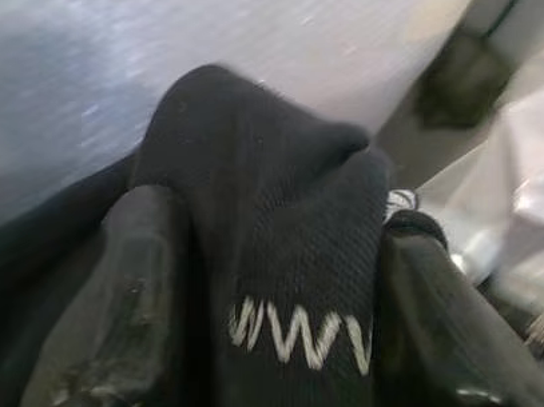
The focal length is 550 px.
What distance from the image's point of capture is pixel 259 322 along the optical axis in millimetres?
74

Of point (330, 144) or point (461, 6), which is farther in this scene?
point (461, 6)

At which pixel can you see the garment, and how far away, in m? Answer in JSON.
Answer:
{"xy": [277, 232], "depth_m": 0.078}

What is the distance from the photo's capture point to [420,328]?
6.8 cm

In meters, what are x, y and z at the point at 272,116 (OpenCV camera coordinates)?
(0.000, -0.015, 0.094)

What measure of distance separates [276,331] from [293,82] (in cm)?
26.3

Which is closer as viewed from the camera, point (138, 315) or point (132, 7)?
point (138, 315)

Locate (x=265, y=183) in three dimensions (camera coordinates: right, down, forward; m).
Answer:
(-0.001, -0.003, 0.083)

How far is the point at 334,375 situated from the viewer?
0.070 m

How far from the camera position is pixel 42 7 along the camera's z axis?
0.606ft

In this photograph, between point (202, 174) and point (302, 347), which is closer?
point (302, 347)

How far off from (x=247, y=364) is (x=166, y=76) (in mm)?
198

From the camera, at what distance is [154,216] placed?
8.4 cm

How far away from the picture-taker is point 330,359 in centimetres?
7.0

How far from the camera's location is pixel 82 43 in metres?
0.206

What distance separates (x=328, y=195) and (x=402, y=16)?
1.021 ft

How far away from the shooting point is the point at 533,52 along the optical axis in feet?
1.968

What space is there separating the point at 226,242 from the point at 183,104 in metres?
0.035
